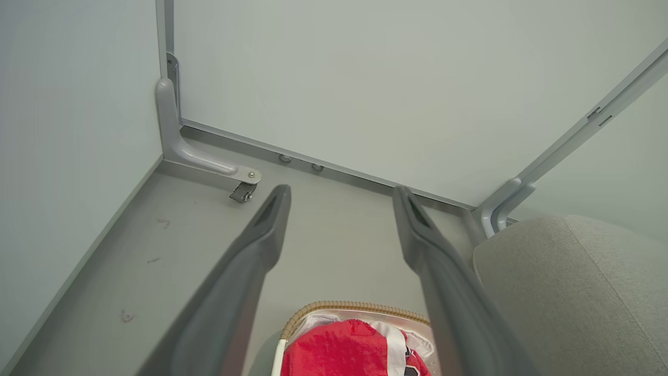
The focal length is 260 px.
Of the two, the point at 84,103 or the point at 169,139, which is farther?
the point at 169,139

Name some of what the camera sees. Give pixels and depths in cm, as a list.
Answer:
- clothing (339, 350): 34.0 cm

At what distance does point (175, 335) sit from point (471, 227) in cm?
97.8

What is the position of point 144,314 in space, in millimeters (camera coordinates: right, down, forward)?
(-315, 225, 404)

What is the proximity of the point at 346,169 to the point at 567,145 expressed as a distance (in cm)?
60.4

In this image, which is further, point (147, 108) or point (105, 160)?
point (147, 108)

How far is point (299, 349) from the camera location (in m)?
0.34

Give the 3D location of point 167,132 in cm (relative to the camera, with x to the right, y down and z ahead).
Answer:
(-32.6, -9.1, 48.7)

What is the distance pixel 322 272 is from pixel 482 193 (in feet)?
1.86

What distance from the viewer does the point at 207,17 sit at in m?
0.47

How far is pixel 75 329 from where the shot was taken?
35.7cm

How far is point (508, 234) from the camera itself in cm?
55.8

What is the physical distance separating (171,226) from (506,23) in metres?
0.77

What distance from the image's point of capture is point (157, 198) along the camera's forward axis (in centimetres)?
54.7

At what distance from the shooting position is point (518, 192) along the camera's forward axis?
78.2 centimetres

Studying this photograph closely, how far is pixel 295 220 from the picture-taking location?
0.64 m

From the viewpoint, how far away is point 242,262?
2.79 inches

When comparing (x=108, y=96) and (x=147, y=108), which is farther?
(x=147, y=108)
